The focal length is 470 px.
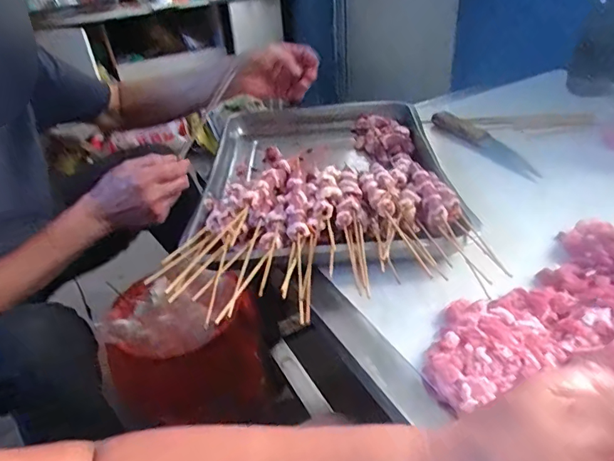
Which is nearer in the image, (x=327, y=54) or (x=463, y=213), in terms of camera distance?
(x=463, y=213)

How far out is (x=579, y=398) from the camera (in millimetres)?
206

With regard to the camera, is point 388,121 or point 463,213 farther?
point 388,121

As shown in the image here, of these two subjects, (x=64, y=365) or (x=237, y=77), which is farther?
(x=237, y=77)

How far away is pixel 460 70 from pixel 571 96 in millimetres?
611

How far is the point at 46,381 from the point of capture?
1.922 ft

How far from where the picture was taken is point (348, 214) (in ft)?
1.700

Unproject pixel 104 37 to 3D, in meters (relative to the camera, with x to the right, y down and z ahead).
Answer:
(-0.669, -0.638, 1.558)

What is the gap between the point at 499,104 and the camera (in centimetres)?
92.8

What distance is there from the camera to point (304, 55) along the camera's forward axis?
710mm

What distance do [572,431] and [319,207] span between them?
1.158ft

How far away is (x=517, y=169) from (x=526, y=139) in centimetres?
7.1

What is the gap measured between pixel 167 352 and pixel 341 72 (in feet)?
5.711

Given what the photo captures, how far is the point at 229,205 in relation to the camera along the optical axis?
0.547m

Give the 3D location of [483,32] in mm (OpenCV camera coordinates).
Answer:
(507, -568, 1347)

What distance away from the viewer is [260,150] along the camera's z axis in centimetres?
82.1

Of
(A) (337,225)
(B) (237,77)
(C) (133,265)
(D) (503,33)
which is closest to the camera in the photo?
(A) (337,225)

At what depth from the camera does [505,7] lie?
130.6 cm

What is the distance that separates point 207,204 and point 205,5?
1.333 m

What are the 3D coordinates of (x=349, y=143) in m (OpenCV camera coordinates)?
(0.070, -0.145, 0.778)

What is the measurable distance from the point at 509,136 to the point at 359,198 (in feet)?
1.193

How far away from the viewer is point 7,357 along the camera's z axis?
559 millimetres

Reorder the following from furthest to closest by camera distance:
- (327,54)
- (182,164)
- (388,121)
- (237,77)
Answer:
(327,54) > (388,121) > (237,77) > (182,164)
